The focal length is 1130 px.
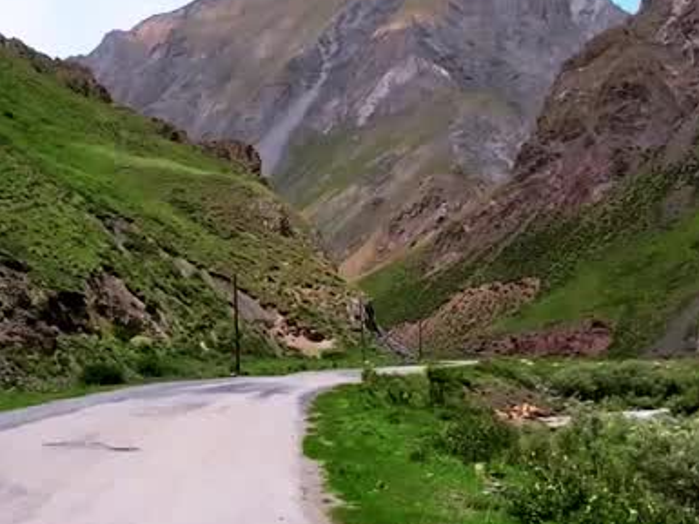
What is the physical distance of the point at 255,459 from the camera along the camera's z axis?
22038 mm

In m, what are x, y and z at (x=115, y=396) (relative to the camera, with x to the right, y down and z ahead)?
(-8.65, 4.96, 41.29)

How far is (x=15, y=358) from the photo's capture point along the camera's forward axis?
48.0 meters

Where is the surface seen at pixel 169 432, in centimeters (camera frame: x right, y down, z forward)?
(-429, 401, 2675)

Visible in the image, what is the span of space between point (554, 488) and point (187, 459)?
8067 millimetres

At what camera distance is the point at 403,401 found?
37324 mm

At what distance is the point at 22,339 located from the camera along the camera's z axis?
165 feet

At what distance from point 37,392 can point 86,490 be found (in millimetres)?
27156

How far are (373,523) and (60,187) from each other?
193 feet

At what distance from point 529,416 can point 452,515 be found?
23389 mm

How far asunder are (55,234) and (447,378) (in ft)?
82.8

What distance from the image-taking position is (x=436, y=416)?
32.8 m

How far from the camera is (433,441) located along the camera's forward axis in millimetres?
25331

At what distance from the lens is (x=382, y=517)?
15762 millimetres

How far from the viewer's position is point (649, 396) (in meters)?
53.6

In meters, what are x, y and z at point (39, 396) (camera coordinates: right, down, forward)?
(-11.40, 5.00, 40.71)

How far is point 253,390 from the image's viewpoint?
45.6 meters
